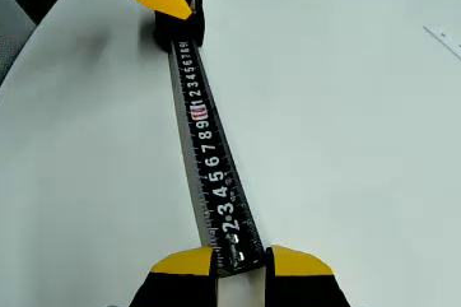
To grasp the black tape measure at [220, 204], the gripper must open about 0.026m.
